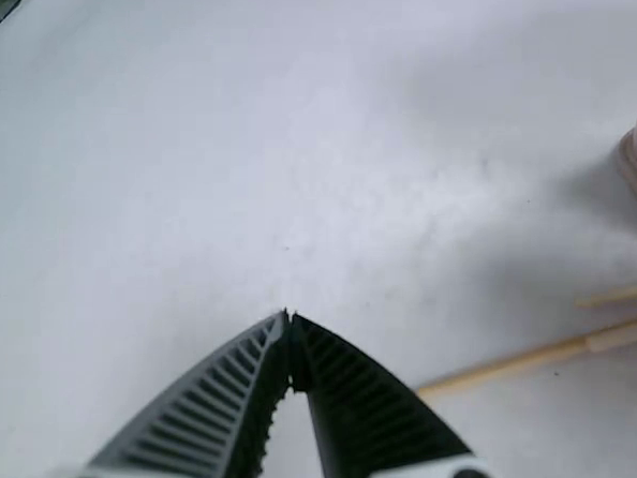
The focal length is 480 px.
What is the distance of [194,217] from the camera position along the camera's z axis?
0.860ft

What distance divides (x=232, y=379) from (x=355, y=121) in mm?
193

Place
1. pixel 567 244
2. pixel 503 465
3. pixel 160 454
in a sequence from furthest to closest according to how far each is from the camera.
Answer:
pixel 567 244
pixel 503 465
pixel 160 454

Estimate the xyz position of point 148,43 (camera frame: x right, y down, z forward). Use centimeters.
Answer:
(-13.1, -15.1, 37.4)

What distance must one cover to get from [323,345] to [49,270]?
21.8 cm

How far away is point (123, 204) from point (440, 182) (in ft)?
0.592

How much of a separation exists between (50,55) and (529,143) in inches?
15.43

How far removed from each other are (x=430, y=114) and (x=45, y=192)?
244mm

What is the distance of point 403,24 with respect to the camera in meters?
0.297

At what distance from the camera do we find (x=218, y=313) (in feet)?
0.737

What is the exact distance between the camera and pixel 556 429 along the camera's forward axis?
0.531ft

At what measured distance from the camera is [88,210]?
11.44 inches

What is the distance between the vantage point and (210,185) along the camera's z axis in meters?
0.271

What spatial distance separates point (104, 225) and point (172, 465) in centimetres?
22.9

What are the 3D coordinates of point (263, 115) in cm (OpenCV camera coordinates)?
(-3.3, -7.4, 29.0)

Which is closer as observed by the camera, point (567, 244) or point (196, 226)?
point (567, 244)

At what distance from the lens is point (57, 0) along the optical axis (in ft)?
1.546

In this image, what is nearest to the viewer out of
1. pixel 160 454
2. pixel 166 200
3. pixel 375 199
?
pixel 160 454

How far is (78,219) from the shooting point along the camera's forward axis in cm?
28.9

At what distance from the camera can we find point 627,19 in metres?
0.246

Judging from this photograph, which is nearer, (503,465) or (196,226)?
(503,465)

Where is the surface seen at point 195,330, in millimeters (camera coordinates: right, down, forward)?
(-57, 42, 224)

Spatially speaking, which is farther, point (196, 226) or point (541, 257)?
point (196, 226)
